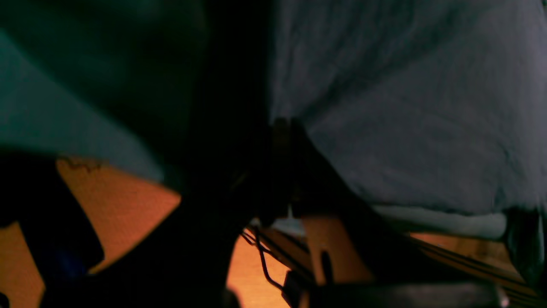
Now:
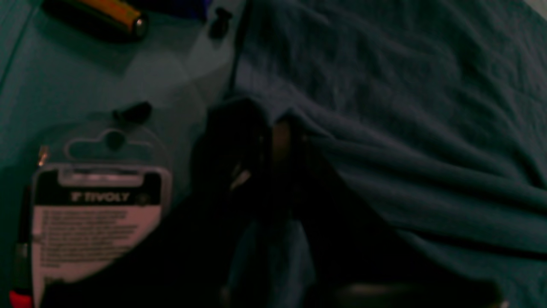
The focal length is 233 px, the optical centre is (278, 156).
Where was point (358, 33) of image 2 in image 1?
out of view
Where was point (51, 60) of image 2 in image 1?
out of view
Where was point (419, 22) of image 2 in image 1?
out of view
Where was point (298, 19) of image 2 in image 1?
out of view
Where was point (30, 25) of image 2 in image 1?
out of view
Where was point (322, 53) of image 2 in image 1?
out of view
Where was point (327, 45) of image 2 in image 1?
out of view
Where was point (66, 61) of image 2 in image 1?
out of view
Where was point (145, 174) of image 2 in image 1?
moved
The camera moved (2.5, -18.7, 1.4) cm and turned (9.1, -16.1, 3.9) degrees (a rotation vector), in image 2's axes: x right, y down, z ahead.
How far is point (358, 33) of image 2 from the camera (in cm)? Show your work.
Same point in image 1: out of view, so can't triangulate
Depth ≈ 14.9 cm
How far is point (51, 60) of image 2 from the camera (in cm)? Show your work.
Same point in image 1: out of view, so can't triangulate
Depth ≈ 10.6 cm
